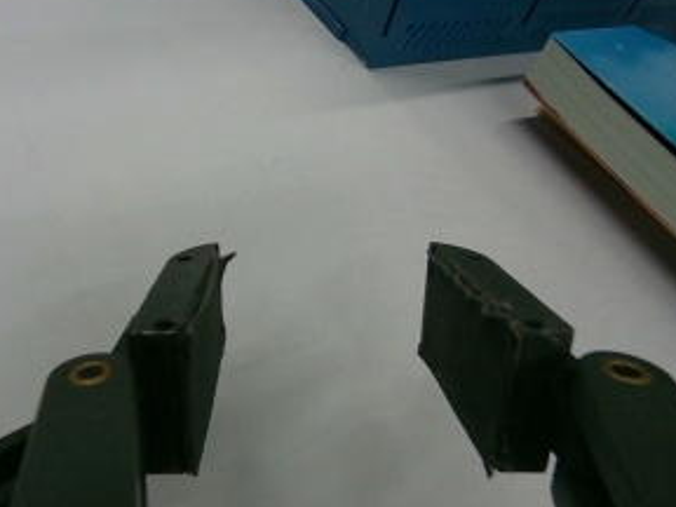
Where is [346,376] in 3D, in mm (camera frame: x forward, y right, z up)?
(131, 2, -31)

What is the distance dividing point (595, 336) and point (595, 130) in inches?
3.04

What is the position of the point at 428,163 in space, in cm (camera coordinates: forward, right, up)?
(19.4, 3.3, 3.4)

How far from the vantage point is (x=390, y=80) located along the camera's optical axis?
22.3 centimetres

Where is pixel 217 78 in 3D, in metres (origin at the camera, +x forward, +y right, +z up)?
(0.191, -0.047, 0.067)

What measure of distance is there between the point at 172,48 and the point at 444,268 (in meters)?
0.157

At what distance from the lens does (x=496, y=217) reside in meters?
0.186

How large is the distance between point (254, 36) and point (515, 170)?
12.2 centimetres

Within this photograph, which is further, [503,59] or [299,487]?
[503,59]

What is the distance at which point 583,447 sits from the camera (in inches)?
2.52

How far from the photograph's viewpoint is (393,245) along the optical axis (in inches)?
6.43

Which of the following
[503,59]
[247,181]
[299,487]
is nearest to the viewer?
[299,487]

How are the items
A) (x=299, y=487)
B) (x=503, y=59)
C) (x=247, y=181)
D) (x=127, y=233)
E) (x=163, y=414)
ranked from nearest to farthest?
(x=163, y=414) < (x=299, y=487) < (x=127, y=233) < (x=247, y=181) < (x=503, y=59)

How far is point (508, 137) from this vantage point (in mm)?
219

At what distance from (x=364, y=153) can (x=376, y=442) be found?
0.342 ft

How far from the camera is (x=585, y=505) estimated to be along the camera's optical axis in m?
0.063

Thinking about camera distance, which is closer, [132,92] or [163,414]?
[163,414]

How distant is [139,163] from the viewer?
0.505ft

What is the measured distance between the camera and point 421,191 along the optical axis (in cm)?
18.3

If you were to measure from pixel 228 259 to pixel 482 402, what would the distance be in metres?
0.082

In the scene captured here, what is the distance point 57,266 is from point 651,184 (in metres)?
0.188

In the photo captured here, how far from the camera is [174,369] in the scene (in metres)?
0.068
